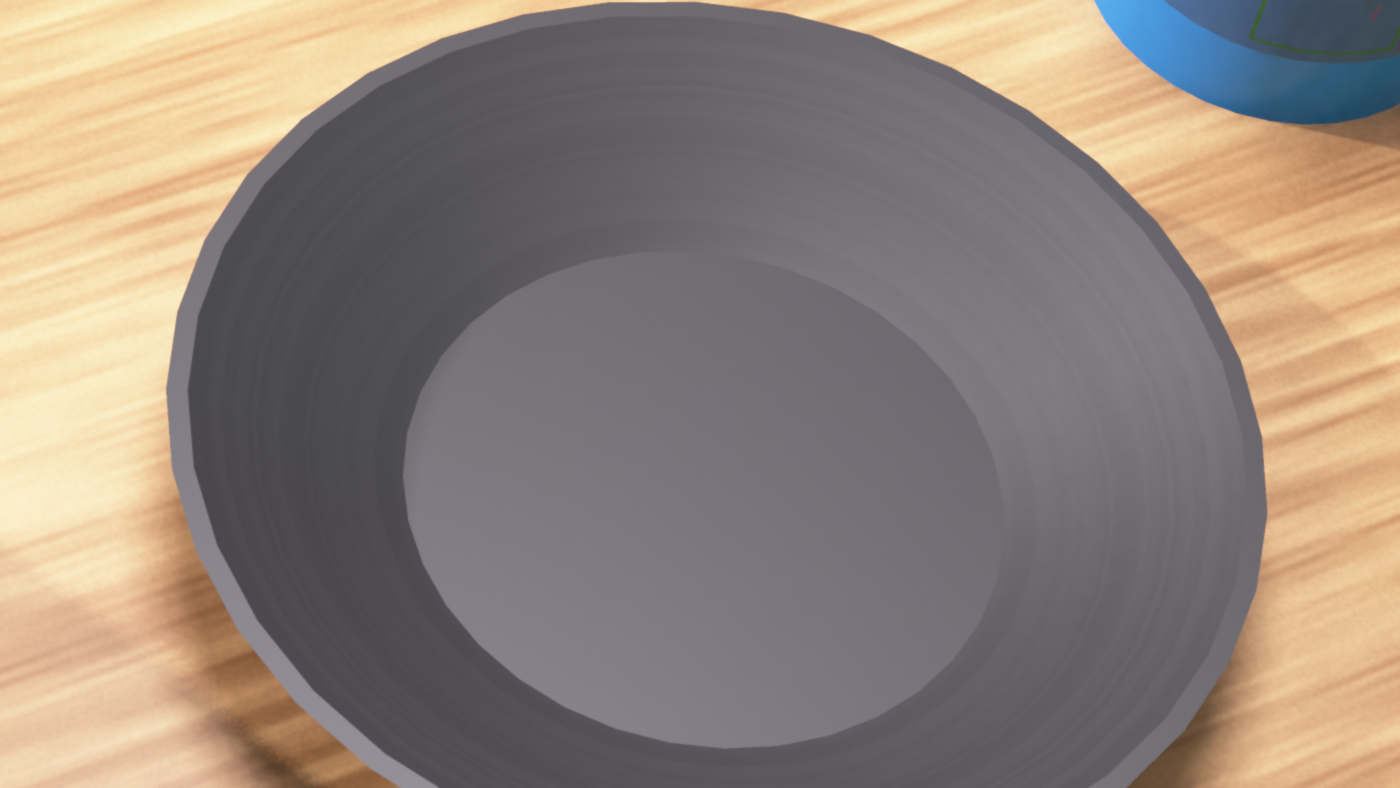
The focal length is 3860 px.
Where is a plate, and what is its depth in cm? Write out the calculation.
Location: (712, 421)
Endpoints: (166, 395), (1249, 395)
Size in the image = 1249 - 166 = 1083 px
Physical size ≈ 15.6 cm
Distance from the camera = focal length × physical size / size in the image = 3860 × 15.6 / 1083 = 55.6 cm
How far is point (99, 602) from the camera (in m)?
0.539
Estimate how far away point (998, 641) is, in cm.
55.0
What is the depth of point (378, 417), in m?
0.558
